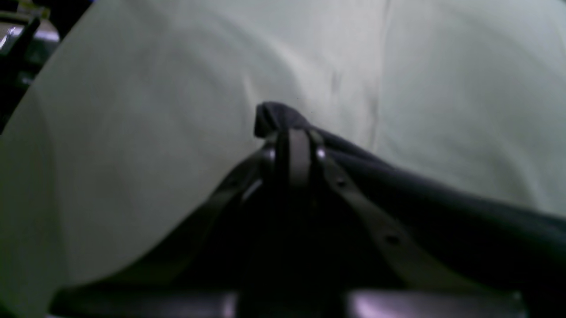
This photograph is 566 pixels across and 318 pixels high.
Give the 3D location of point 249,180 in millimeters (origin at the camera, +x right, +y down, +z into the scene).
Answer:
(-14, 7, 90)

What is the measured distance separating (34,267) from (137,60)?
20.9 centimetres

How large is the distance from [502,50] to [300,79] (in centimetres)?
23.9

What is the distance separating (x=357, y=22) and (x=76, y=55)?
0.318 metres

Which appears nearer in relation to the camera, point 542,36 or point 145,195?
point 145,195

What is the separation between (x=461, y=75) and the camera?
0.259m

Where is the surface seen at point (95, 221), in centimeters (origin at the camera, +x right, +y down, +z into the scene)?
(-15.7, 4.9, 19.4)

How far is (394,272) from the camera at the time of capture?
54 millimetres

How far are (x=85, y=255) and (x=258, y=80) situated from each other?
21.3 centimetres

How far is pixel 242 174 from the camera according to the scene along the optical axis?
93mm

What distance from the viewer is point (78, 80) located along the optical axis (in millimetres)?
246

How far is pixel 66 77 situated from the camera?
24.7 centimetres

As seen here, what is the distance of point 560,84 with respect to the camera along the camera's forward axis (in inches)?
10.11

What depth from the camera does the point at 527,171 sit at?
22.2 centimetres

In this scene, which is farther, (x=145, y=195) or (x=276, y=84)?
(x=276, y=84)

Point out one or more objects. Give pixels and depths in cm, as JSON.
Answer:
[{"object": "counter", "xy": [132, 132], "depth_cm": 22.5}, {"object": "t-shirt", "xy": [442, 207], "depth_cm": 13.3}]

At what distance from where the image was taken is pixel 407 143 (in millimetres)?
227
